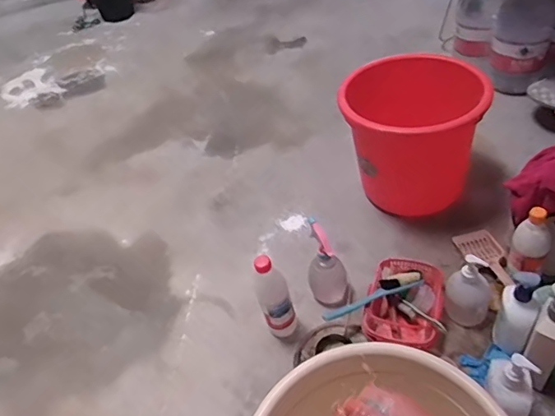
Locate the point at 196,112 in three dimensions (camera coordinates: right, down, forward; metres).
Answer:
(-0.289, -0.342, 1.707)

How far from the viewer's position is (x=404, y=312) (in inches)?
38.84

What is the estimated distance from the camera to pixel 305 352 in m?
1.00

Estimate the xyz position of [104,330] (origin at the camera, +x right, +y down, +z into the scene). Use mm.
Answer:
(-389, 273, 1113)

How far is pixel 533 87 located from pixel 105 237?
1321 millimetres

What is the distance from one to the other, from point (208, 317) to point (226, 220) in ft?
0.91

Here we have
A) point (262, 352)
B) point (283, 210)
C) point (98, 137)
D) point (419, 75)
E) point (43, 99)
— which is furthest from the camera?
point (43, 99)

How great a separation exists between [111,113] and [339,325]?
121.3cm

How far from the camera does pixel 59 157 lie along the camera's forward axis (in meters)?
1.65

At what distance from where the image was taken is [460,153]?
104.0 cm

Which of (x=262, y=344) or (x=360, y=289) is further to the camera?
(x=360, y=289)

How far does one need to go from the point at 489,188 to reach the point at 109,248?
3.335 feet

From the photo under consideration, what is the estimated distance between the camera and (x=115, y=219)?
1404 mm

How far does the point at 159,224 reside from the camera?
1.31m

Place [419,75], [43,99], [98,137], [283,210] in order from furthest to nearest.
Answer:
1. [43,99]
2. [98,137]
3. [283,210]
4. [419,75]

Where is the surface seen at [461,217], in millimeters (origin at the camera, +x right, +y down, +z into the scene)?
(444, 22, 1144)

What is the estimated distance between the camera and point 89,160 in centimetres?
160.2

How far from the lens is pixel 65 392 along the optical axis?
101.2 centimetres

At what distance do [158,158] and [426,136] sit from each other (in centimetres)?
88.2

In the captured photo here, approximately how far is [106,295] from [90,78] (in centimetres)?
124.2

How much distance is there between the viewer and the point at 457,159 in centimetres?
104.9

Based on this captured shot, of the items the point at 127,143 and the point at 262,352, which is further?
the point at 127,143

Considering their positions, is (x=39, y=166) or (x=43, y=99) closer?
(x=39, y=166)
